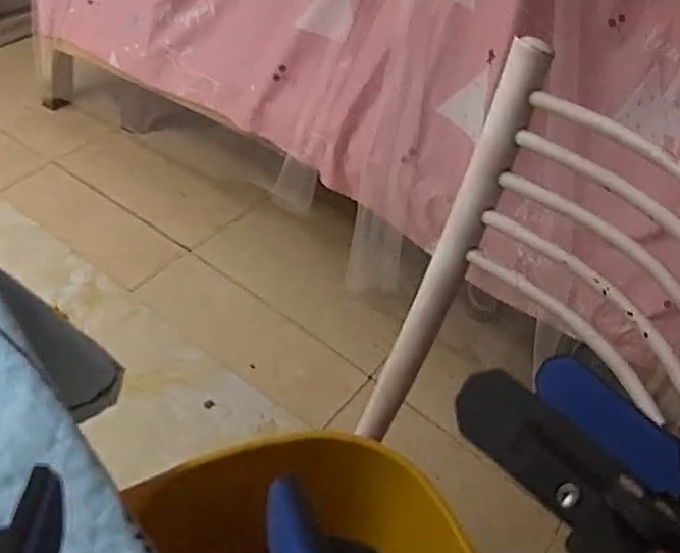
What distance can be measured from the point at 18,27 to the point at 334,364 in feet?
5.904

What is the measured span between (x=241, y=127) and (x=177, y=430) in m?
0.695

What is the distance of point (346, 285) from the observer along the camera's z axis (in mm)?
1474

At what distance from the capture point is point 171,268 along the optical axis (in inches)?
54.01

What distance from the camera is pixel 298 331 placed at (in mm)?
1335

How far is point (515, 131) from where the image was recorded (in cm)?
46.1

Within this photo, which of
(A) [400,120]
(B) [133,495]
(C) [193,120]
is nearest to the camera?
(B) [133,495]

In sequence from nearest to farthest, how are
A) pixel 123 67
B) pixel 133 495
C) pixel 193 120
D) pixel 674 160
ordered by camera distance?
pixel 133 495, pixel 674 160, pixel 123 67, pixel 193 120

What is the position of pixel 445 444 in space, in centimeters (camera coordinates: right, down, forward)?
(21.7, 32.0, 120.5)

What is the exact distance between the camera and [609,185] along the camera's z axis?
428mm

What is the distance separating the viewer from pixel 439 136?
119.3 cm

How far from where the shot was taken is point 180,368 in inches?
46.76

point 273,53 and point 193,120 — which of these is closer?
point 273,53

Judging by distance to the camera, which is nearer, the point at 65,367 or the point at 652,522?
the point at 652,522

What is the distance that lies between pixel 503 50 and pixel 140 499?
1010 mm

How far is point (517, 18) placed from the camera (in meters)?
1.038

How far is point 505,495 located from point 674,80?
0.850 metres

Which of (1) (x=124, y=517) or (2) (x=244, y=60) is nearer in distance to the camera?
(1) (x=124, y=517)

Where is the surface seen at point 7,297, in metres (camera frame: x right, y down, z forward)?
(-0.181, 0.009, 0.311)

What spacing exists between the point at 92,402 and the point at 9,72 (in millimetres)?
1882

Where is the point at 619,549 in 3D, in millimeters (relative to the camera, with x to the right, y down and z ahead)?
(58, 49, 106)

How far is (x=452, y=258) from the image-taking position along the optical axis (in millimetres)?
528

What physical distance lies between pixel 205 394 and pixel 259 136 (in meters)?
0.590
